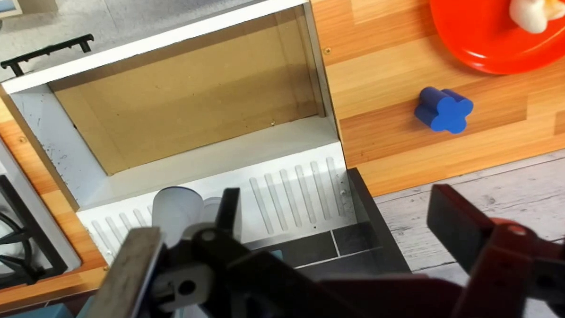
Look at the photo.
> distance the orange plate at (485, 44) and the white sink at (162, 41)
31.0 cm
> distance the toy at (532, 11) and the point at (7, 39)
103.2 cm
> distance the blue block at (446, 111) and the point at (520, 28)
10.3 cm
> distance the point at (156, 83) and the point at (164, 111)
3.9 cm
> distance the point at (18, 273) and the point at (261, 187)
30.2 cm
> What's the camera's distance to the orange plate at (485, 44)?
33.5 cm
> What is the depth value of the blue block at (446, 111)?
33.2 cm
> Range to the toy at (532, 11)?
29.8 cm
